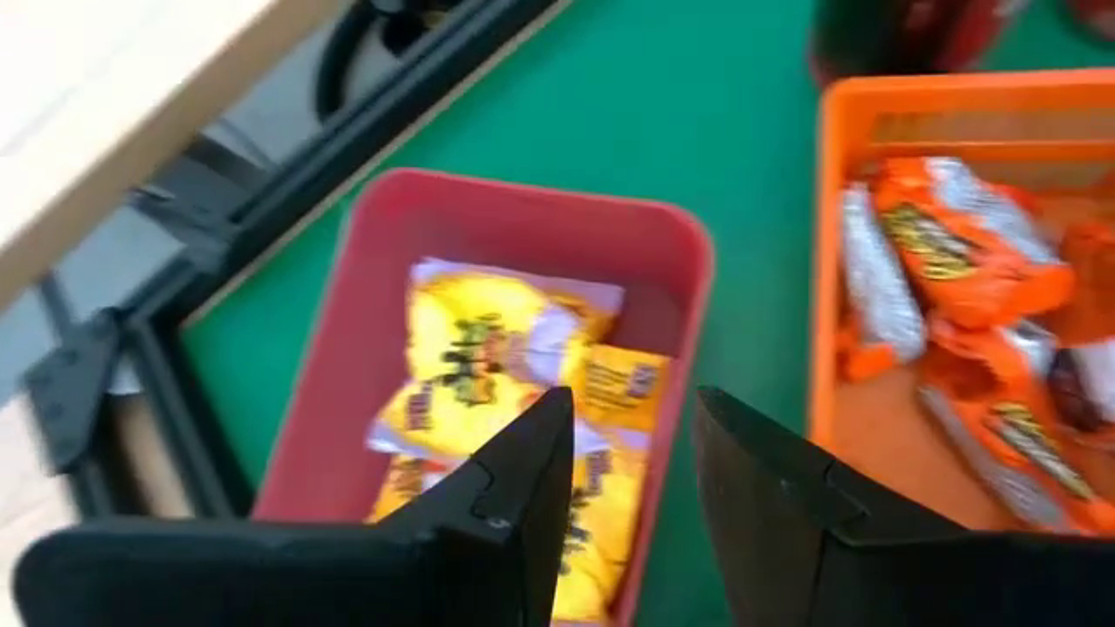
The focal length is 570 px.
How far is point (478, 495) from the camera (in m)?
0.064
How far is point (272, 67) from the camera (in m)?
0.323
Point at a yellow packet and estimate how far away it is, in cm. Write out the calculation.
Position in the image: (621, 377)
Edge pixels: (612, 425), (626, 348)
Size in pixels = sqrt((626 - 612)^2 + (425 - 348)^2) = 78 px
True size: about 2.7 cm
Distance from the camera = focal length * true size / size in pixels = 570 * 2.7 / 78 = 19.7 cm
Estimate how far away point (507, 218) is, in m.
0.205
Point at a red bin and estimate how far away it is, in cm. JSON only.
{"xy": [629, 242], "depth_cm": 19.6}
